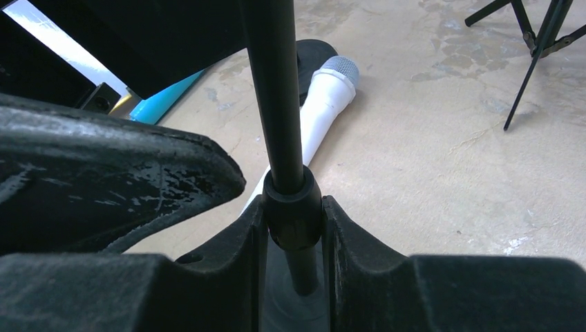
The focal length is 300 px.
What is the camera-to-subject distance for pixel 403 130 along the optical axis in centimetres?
29.3

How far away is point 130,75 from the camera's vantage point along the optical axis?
12.1 centimetres

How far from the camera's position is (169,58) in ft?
0.368

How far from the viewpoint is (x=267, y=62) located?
0.233 feet

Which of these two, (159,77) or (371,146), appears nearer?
(159,77)

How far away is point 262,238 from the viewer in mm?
105

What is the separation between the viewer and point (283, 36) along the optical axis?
0.067m

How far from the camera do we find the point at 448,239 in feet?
0.753

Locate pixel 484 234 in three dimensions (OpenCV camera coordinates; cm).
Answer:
(14.0, 4.7, 22.4)

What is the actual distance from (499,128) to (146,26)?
0.925 feet

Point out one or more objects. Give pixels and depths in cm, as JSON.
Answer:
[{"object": "stand", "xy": [274, 90], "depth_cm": 7.7}, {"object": "white microphone", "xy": [322, 104], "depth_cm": 29.4}]

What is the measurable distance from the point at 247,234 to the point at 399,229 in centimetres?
18.3

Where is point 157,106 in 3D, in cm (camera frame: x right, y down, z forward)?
(-19.5, -8.9, 41.0)

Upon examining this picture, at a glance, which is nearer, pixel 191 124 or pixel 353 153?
pixel 353 153

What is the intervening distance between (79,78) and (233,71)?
1.047 ft

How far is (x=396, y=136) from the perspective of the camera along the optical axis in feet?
0.959

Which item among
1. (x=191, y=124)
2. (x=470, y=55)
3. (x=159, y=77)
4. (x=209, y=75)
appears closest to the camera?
(x=159, y=77)

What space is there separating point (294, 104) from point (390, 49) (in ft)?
1.063
